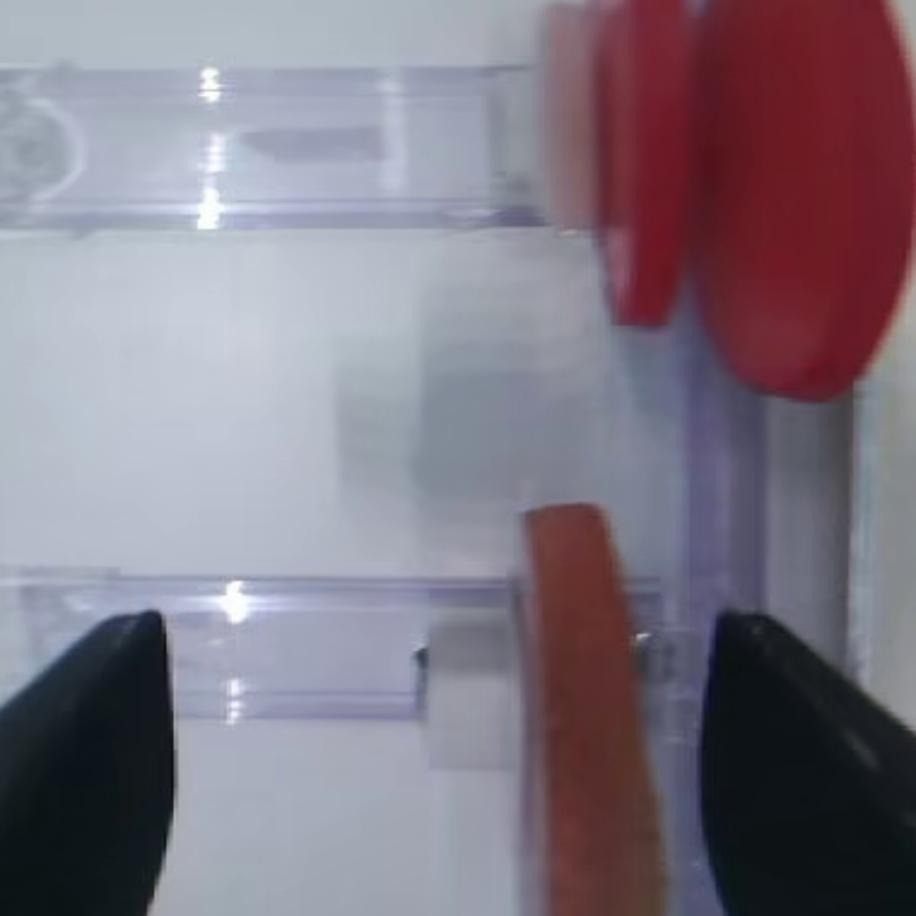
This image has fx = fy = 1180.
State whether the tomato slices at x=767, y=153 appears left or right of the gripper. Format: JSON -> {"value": "right"}
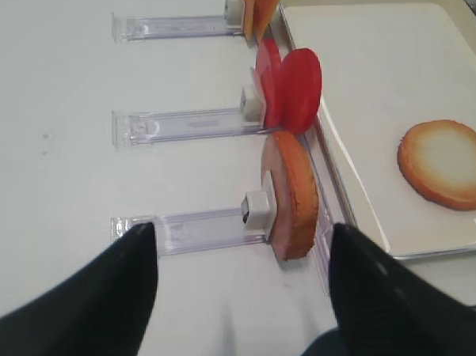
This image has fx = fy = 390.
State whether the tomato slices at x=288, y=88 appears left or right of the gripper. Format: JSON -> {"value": "right"}
